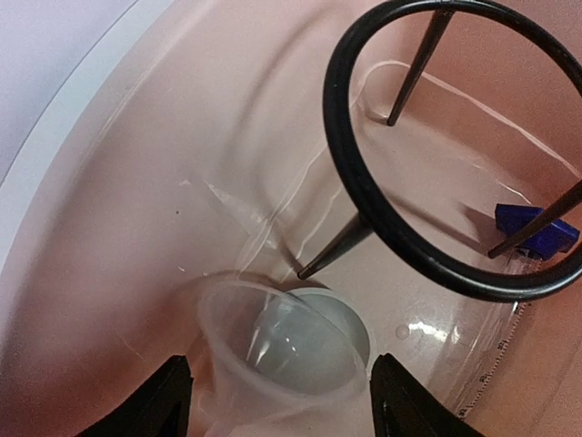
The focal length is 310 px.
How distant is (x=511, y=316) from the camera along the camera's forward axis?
0.149 meters

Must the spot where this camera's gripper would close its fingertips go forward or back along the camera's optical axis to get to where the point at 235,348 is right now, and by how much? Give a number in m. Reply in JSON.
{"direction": "forward", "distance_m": 0.061}

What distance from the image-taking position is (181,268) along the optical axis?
0.093m

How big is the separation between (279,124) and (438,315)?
0.141 metres

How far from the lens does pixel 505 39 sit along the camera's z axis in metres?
0.095

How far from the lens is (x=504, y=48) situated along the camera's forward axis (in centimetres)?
9.9

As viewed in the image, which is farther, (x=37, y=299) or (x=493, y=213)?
(x=493, y=213)

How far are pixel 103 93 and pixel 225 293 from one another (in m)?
0.235

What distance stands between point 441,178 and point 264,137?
0.131 meters

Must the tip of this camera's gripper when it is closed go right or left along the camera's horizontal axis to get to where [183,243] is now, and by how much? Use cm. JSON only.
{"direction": "left", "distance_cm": 2.9}

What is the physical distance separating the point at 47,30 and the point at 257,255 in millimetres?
338

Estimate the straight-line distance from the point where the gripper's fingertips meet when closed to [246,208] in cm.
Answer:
6.0

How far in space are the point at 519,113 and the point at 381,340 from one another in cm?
14.7

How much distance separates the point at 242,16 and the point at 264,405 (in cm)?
18.6

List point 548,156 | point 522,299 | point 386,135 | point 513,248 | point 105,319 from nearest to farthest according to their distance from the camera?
point 522,299, point 105,319, point 548,156, point 513,248, point 386,135

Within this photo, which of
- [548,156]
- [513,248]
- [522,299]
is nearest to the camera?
[522,299]

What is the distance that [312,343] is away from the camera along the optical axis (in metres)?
0.159

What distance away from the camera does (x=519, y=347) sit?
5.66 inches

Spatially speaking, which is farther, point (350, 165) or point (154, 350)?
point (154, 350)

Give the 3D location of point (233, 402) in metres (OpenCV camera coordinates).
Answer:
(-0.029, 0.112, 0.159)

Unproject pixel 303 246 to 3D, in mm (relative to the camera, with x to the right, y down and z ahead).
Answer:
(12, 20, 184)

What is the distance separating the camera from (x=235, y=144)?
87mm

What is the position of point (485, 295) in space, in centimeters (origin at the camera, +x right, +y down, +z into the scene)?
(3.8, 1.6, 4.9)

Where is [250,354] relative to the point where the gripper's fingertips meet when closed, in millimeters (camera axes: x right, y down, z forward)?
(-17, 25, 64)

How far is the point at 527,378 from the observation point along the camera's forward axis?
0.451 ft

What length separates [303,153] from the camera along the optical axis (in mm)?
134
